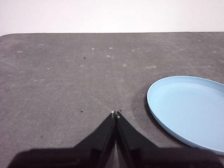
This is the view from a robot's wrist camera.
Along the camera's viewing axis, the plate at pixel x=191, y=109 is 30.9 cm out.
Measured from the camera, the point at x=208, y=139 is 25.1 cm away.
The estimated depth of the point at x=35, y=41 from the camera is 60.2 cm.
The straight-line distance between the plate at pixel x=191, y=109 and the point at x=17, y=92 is 35.1 cm.
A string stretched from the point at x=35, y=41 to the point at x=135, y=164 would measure 64.1 cm.
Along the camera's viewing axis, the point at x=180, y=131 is 26.3 cm out.
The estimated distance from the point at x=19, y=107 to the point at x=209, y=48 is 63.9 cm.
